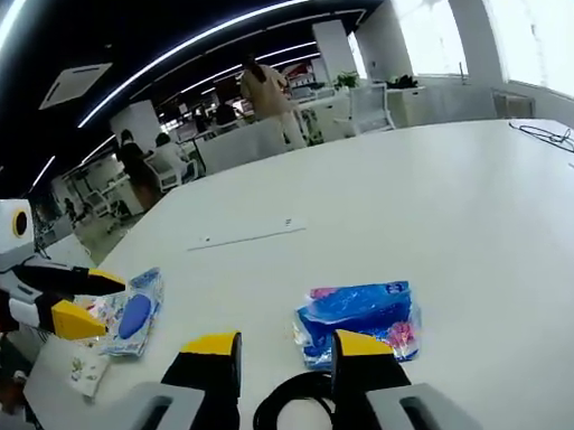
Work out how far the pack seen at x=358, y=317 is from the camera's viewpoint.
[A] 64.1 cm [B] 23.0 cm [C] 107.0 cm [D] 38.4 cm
B
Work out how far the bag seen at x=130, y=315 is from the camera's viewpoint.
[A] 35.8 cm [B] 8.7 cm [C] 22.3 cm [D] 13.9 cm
A
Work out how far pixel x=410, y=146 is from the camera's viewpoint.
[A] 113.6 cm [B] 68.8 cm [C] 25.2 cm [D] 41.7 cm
B
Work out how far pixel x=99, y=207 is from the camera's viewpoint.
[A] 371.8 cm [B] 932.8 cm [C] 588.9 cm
A
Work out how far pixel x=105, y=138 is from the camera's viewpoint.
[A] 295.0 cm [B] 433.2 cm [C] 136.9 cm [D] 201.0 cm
B
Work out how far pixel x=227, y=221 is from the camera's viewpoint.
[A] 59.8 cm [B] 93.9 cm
A
